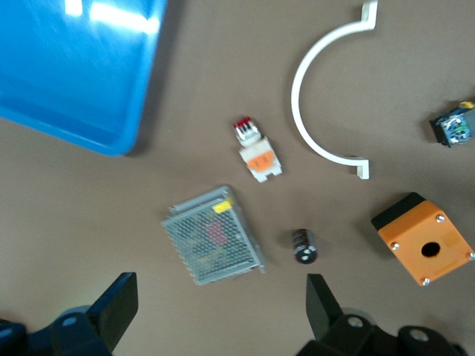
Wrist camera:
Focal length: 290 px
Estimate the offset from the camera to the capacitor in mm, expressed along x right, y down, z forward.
85, 76, 392

